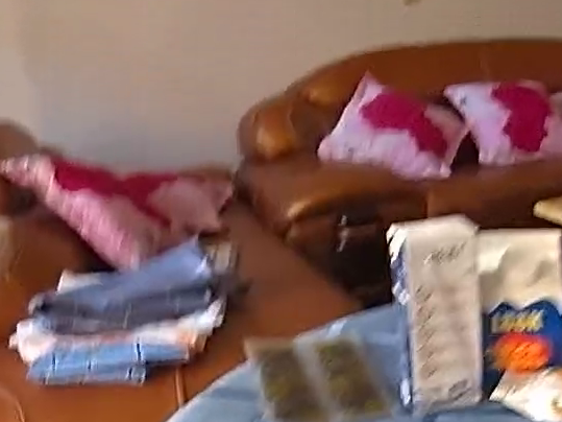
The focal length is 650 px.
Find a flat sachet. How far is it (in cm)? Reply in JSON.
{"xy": [319, 380], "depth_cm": 49.7}
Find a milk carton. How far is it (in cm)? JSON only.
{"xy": [434, 318], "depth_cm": 41.7}
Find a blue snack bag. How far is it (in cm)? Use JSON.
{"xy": [522, 318], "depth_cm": 42.7}
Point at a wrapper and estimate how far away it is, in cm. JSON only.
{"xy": [559, 396], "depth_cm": 38.9}
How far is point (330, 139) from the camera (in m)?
2.33
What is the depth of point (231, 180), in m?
2.58
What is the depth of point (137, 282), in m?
1.27
